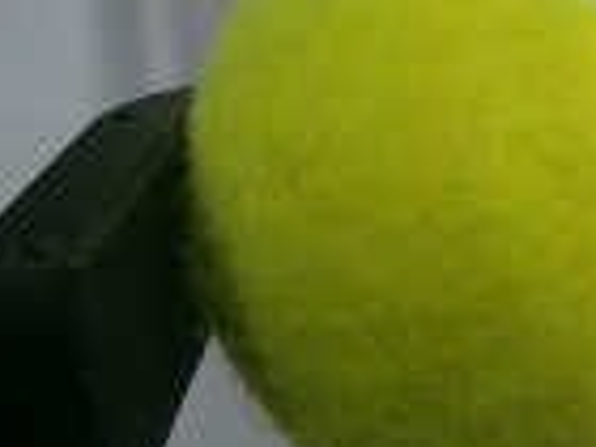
**Question:** What's the camera depth reading for the point at x=487, y=172? In cm, please. Digits only.
**Answer:** 6.8

**Question:** What's the camera's distance to the point at x=61, y=398? In cm, please. Digits only.
**Answer:** 7.7

**Question:** Distance of the point at x=78, y=83 relative to the point at x=338, y=19? In cm, please. Digits only.
**Answer:** 23.8

**Question:** how far the point at x=470, y=189 from the point at x=61, y=398
In cm, please. Digits only.
**Answer:** 3.6

**Question:** Is the gap between the camera and the point at x=338, y=19 smaller than 6 centimetres? Return a boolean.
**Answer:** false

